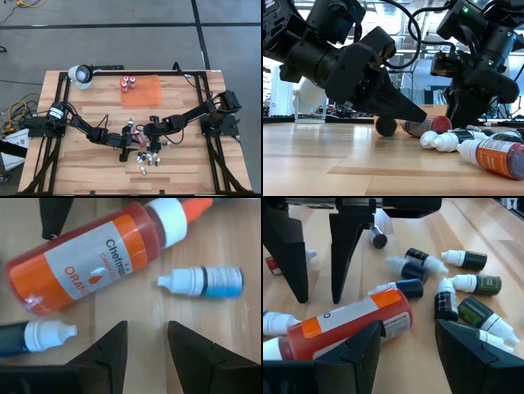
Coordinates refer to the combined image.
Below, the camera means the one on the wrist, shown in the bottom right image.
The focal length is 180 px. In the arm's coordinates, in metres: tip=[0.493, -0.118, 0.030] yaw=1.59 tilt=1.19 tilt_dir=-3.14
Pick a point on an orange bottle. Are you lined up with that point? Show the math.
Orange bottle: pixel (354, 320)
Spot straight below the gripper: (405, 353)
Gap right in the picture ≈ -0.034 m
Gap up in the picture ≈ 0.001 m
Picture right, in the arm's axes = (cos(yaw), sin(yaw)) = (cos(1.59), sin(1.59)) = (-0.019, 1.000)
Picture up, in the arm's axes = (-sin(yaw), cos(yaw)) = (-1.000, -0.019)
Move = gap right * picture right + gap up * picture up = -0.034 * (-0.019, 1.000) + 0.001 * (-1.000, -0.019) = (0.000, -0.034) m
Target = tip + move = (0.493, -0.118) + (0.000, -0.034) = (0.493, -0.152) m
Length of the move = sqrt(0.000^2 + (-0.034)^2) = 0.034 m
Lined up (within 0.02 m)? 0.034 >= 0.02, so no
